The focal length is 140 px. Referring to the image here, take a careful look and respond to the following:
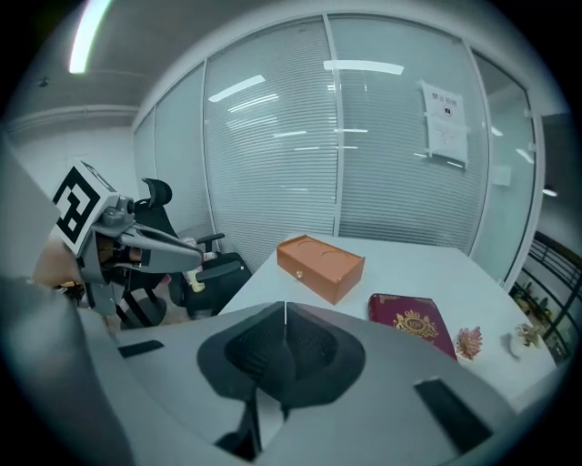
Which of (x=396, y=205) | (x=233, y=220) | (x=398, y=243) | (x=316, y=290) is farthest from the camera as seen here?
(x=233, y=220)

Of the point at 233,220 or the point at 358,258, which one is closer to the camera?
the point at 358,258

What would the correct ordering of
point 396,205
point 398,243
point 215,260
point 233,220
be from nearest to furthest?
point 398,243 → point 396,205 → point 215,260 → point 233,220

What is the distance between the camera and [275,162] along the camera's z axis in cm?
85.2

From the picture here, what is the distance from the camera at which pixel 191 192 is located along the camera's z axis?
120.4 centimetres

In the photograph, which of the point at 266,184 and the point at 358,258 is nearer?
the point at 358,258

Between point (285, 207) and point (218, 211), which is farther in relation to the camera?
point (218, 211)

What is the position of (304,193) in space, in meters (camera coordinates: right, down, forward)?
(0.095, -0.271, 0.873)

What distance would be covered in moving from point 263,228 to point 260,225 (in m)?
0.036

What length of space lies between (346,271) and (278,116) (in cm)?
96.9

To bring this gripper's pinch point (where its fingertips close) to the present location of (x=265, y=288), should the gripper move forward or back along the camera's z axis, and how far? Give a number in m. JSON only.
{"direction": "forward", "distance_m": 0.262}

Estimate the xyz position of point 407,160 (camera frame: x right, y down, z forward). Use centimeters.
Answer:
(69.2, -43.5, 59.8)

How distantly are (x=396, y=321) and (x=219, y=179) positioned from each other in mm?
1313

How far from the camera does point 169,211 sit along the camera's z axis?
1.462 metres

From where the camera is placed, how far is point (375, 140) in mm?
625

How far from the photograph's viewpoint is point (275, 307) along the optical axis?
0.099 metres

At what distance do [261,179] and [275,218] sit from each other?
0.983ft

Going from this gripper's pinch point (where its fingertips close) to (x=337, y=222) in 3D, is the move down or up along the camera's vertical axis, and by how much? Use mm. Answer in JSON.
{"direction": "up", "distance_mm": 132}

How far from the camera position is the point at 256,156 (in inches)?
34.29

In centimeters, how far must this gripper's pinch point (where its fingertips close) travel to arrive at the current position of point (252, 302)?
26.0

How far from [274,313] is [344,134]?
36.52 inches

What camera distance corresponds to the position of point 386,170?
0.665m

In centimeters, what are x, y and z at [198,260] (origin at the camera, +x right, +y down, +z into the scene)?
(-11.7, 3.3, 15.7)

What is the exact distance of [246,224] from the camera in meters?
1.105

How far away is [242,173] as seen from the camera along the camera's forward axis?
3.123 feet

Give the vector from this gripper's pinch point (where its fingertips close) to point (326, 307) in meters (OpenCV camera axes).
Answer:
(0.097, 0.121, 0.196)

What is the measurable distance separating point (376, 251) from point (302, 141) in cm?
74.7
